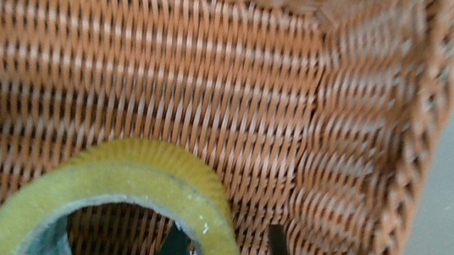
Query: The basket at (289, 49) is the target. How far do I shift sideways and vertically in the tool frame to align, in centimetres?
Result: 3.3 cm right and 9.7 cm up.
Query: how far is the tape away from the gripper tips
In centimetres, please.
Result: Roughly 8.9 cm.
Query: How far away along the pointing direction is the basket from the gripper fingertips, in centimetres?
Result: Roughly 2.5 cm.
